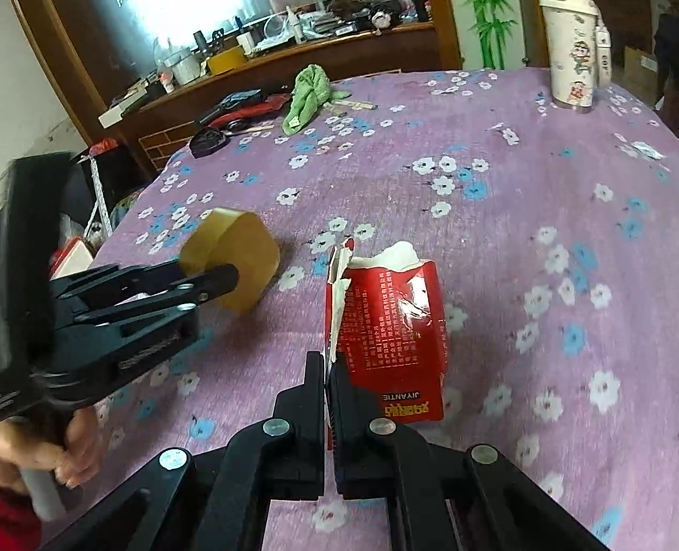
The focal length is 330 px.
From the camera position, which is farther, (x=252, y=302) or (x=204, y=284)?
(x=252, y=302)

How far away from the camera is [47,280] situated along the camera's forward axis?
0.091m

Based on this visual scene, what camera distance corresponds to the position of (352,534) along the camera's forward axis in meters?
0.134

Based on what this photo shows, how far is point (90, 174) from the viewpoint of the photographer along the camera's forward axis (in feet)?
2.998

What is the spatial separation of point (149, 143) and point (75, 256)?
509mm

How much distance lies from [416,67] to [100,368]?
2.697 feet

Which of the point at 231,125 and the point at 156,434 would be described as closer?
the point at 156,434

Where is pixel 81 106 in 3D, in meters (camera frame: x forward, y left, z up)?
(0.999, 1.155, 0.776)

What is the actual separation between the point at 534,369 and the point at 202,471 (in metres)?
0.183

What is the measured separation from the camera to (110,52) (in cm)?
86.2

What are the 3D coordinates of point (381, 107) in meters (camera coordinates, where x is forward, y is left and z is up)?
(0.468, -0.069, 0.265)

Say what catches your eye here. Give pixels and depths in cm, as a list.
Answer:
- torn red paper carton (387, 329): 13.9 cm

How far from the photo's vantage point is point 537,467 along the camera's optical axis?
0.131 meters

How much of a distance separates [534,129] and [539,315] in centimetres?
28.2

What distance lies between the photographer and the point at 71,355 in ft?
0.320

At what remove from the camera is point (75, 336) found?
0.355ft

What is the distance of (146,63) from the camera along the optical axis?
946mm

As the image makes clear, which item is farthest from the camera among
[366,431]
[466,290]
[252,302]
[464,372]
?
[252,302]
